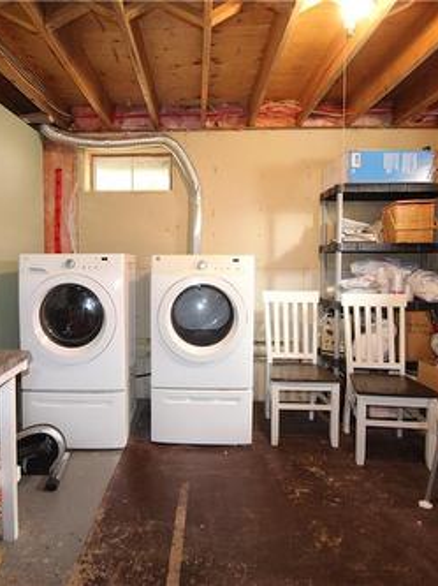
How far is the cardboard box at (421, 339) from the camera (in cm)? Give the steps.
Endpoints: (417, 310), (417, 362)
Physical size ≈ 36.9 cm
Apparent size = 362 - 310 = 52 px
Focal length ≈ 390 px
Distance = focal length × physical size / apparent size = 390 × 36.9 / 52 = 276.8 cm
